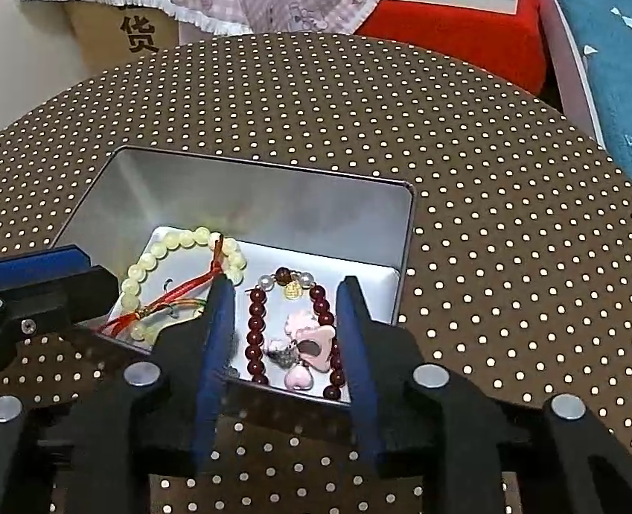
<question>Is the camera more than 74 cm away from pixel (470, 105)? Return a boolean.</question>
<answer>false</answer>
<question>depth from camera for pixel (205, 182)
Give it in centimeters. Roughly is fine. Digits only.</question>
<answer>21</answer>
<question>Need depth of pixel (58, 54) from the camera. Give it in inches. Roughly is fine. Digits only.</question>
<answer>37</answer>
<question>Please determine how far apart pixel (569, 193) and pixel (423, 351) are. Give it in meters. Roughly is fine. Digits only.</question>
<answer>0.14</answer>
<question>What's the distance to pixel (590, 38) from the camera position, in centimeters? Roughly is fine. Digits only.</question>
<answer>82</answer>
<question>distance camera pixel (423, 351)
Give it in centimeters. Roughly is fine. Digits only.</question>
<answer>21</answer>
